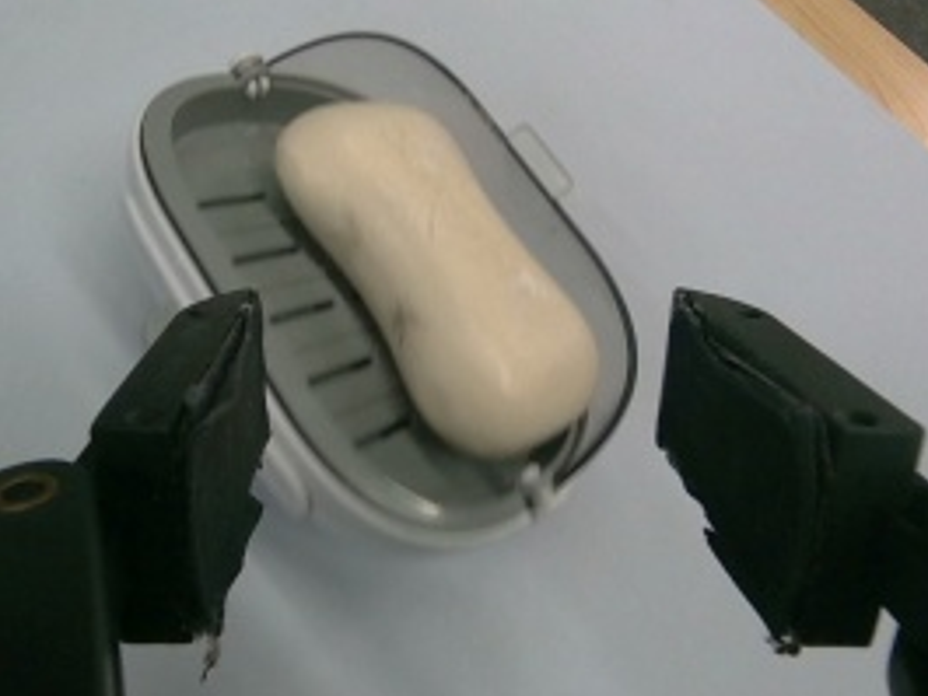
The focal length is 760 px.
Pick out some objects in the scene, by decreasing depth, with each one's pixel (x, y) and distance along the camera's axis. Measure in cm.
1. white soap bar: [488, 348], 15.5 cm
2. gray soap dish: [348, 445], 14.7 cm

